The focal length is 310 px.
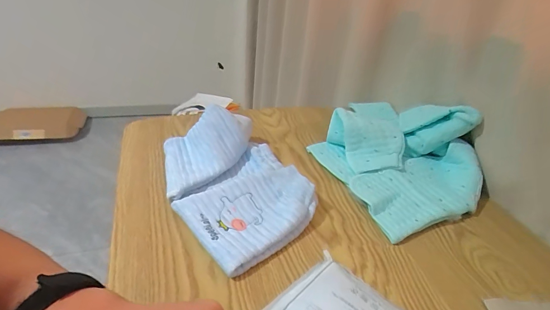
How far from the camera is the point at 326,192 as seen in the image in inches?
19.76

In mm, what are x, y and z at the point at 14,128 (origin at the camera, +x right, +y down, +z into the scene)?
(-1478, -147, 1758)

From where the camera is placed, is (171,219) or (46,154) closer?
(171,219)

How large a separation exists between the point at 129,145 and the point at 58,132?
5.428 feet

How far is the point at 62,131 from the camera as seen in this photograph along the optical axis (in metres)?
1.844

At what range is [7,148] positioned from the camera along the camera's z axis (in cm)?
168.1

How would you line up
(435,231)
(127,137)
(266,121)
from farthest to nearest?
(266,121), (127,137), (435,231)

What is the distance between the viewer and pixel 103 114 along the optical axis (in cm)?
211.2

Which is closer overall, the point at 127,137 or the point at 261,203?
the point at 261,203

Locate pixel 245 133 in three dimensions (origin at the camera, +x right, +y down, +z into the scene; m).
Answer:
(-0.052, -0.037, 0.543)

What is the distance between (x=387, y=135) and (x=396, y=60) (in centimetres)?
44.0

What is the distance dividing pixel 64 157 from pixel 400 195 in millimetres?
1792

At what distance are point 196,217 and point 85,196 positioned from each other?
1371 millimetres

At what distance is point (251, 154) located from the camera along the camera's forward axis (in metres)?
0.532

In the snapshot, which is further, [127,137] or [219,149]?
[127,137]

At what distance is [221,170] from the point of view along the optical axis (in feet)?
1.602

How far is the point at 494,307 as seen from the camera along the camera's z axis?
1.215ft

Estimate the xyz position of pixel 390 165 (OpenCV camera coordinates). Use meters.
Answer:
(0.202, 0.019, 0.548)

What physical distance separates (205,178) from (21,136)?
5.984 ft

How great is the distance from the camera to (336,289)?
0.314 meters

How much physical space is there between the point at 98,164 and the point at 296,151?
149.6 centimetres

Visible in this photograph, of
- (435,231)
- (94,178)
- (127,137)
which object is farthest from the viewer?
(94,178)

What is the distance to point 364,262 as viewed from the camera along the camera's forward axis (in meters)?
0.400
